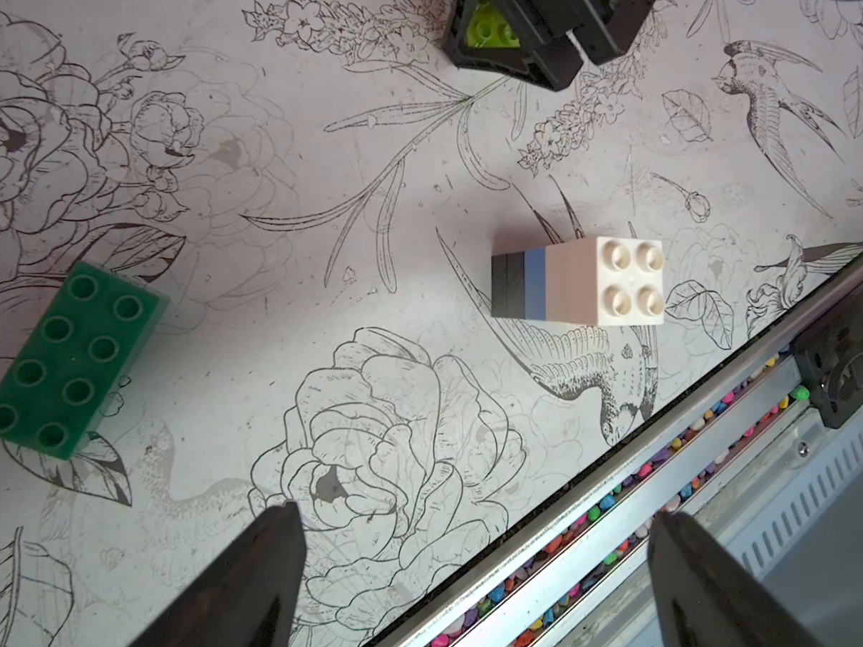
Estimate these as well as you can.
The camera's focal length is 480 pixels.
1. Which of the part-built giraffe at (581, 290) or the dark green long brick at (75, 361) would a right-to-left scan of the image pass over second?
[A] the dark green long brick [B] the part-built giraffe
[A]
2. Relative to the gripper in the camera image, which side does the dark green long brick at (75, 361) leave unoccupied, left or right?
[A] right [B] left
[A]
